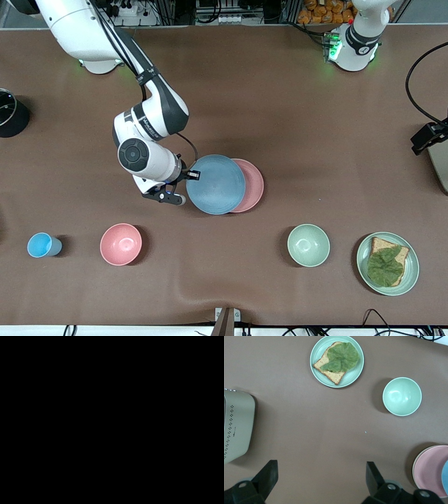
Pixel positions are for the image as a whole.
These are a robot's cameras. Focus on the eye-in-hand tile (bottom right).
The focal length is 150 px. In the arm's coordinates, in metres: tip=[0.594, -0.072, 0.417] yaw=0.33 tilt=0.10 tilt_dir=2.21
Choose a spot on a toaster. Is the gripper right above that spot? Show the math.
Toaster: pixel (230, 426)
Where the gripper would land: (332, 429)
Error right in the picture ≈ -0.307 m
Error up in the picture ≈ 0.026 m
Picture right, in the arm's axes = (cos(yaw), sin(yaw)) = (cos(0.33), sin(0.33)) = (0.946, 0.324)
Picture up, in the arm's axes = (-sin(yaw), cos(yaw)) = (-0.324, 0.946)
Move = error right × picture right + error up × picture up = -0.307 × (0.946, 0.324) + 0.026 × (-0.324, 0.946) = (-0.299, -0.075) m
Target = tip + move = (0.594, -0.072) + (-0.299, -0.075) = (0.295, -0.147) m
Length of the move = √((-0.299)² + (-0.075)²) = 0.308 m
Lined up (within 0.02 m)? 0.308 ≥ 0.02, so no
